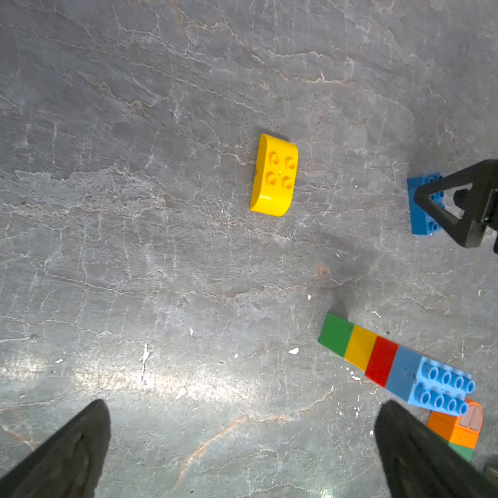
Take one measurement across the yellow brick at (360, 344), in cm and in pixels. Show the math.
Physical size ≈ 3.2 cm
Edge pixels: (354, 364), (366, 329)
Apparent size = √((366 - 354)² + (364 - 329)²) = 37 px
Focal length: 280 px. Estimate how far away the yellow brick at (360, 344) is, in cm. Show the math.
Distance from the camera = focal length × physical size / apparent size = 280 × 3.2 / 37 = 24.2 cm
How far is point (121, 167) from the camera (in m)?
0.21
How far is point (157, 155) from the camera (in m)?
0.22
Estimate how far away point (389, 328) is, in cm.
33.8
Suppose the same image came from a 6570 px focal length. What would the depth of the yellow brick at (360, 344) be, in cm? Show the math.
Distance from the camera = focal length × physical size / apparent size = 6570 × 3.2 / 37 = 568.2 cm
